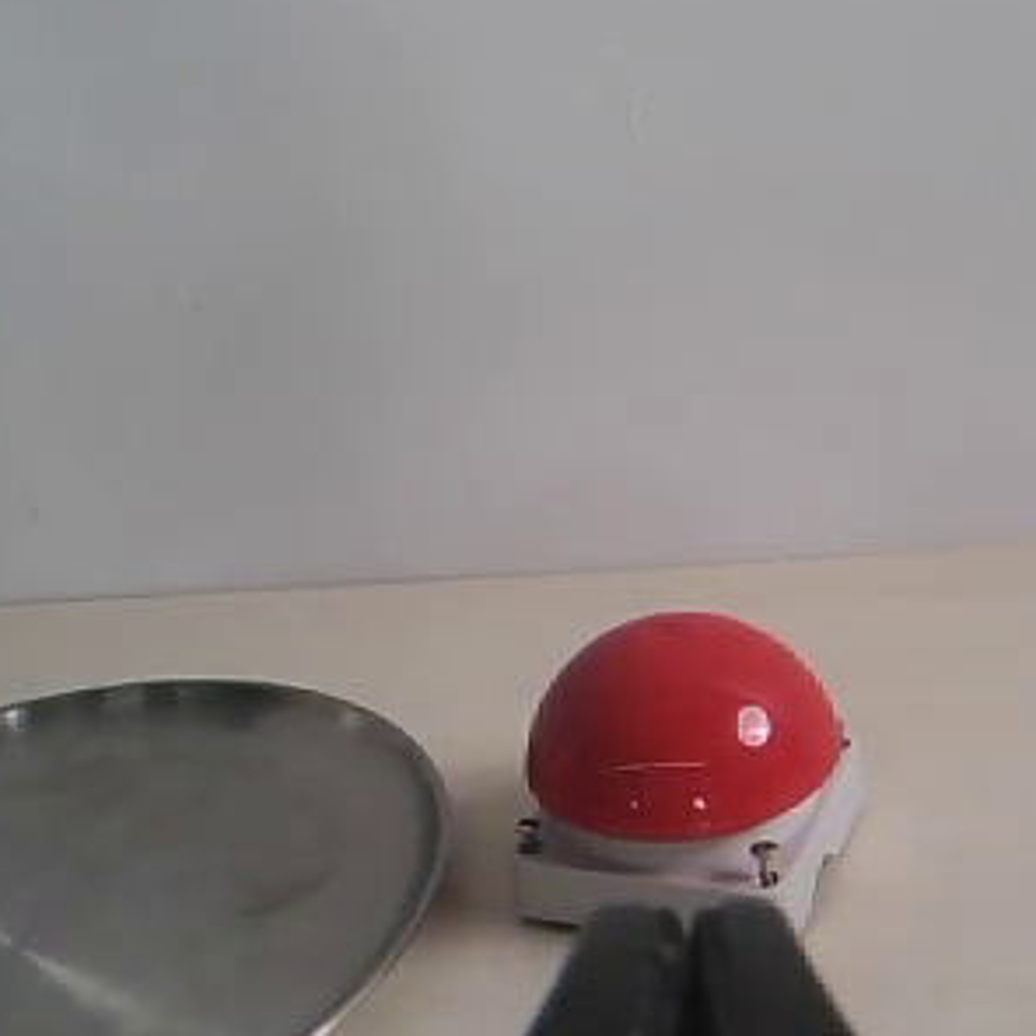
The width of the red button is nine centimetres.
